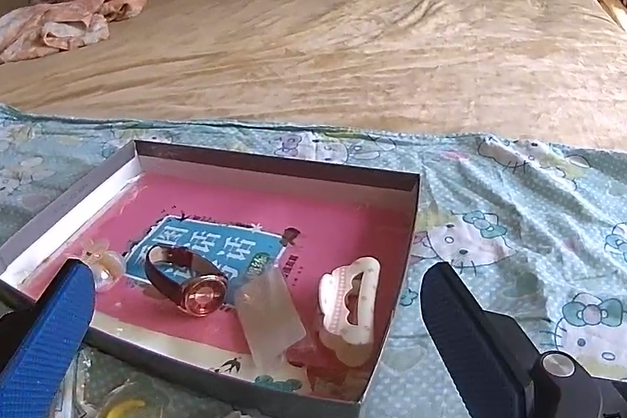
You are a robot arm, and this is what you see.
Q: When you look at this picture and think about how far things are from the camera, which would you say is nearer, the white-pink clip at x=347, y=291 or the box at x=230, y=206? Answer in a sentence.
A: For the white-pink clip at x=347, y=291 versus the box at x=230, y=206, closer to the camera is the white-pink clip.
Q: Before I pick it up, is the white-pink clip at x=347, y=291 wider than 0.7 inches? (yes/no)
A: Yes.
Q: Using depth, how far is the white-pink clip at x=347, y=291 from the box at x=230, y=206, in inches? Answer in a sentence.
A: The vector from the white-pink clip at x=347, y=291 to the box at x=230, y=206 has a length of 6.5 inches.
